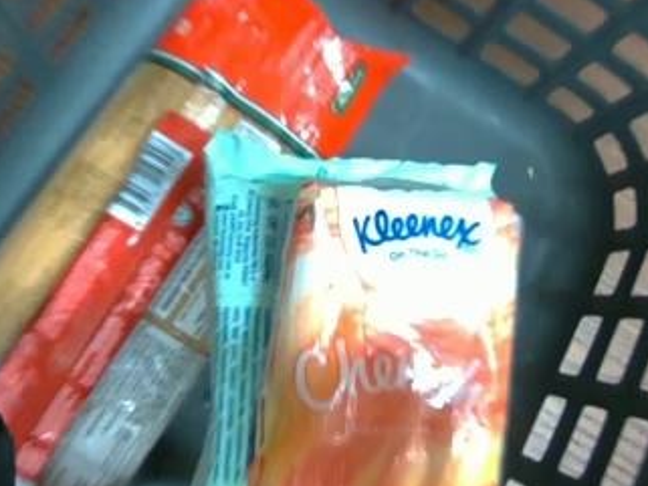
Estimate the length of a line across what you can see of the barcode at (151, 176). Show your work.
True size ≈ 3.2 cm
Edges: (123, 221), (174, 141)
Apparent size = √((174 - 123)² + (221 - 141)²) = 95 px
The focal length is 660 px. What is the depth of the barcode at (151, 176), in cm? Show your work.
Distance from the camera = focal length × true size / apparent size = 660 × 3.2 / 95 = 22.2 cm
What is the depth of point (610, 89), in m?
0.259
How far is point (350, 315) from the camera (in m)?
0.137
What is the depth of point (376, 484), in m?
0.133
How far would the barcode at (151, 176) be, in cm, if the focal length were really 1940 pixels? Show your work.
Distance from the camera = focal length × true size / apparent size = 1940 × 3.2 / 95 = 65.3 cm
